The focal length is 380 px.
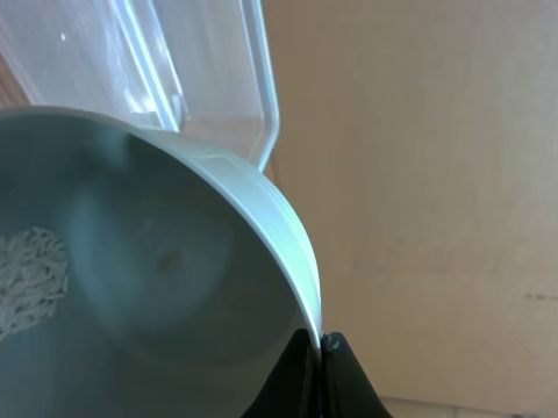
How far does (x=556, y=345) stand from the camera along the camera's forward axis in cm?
87.9

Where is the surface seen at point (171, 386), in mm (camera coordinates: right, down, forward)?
(-43, 71, 156)

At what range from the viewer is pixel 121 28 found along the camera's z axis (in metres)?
0.313

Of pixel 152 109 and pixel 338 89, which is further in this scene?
pixel 338 89

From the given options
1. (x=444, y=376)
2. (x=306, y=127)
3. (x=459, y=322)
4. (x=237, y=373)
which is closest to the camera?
(x=237, y=373)

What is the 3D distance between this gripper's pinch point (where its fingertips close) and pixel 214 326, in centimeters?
7.7

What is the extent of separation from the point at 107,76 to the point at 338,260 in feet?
2.142

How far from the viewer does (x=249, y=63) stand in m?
0.363

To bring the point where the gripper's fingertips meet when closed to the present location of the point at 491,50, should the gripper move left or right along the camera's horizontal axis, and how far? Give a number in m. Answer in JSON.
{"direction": "right", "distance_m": 0.282}

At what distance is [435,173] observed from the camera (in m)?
0.637

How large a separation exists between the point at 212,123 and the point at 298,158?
30.5cm

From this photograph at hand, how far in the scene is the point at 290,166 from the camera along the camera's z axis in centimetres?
71.1

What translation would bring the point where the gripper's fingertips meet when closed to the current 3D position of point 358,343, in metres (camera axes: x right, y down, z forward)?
(0.225, 0.358, 0.990)

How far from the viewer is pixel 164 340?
164mm

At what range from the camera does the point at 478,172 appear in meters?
0.613

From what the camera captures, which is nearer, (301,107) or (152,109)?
(152,109)

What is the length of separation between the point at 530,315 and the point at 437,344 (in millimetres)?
256

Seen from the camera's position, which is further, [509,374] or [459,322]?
[509,374]

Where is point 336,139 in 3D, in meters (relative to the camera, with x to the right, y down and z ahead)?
(0.100, -0.119, 0.646)

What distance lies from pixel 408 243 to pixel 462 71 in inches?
14.35

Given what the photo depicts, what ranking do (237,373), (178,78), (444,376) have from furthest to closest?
(444,376) → (178,78) → (237,373)

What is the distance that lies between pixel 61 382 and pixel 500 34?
581 millimetres

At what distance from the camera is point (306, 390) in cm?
6.4

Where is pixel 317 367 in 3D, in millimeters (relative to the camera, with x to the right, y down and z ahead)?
(8, 33, 78)

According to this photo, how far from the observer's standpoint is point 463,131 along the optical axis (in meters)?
0.575

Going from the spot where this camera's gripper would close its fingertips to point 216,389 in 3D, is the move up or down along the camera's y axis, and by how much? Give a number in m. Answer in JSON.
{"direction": "down", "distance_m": 0.038}

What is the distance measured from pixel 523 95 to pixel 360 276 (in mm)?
511
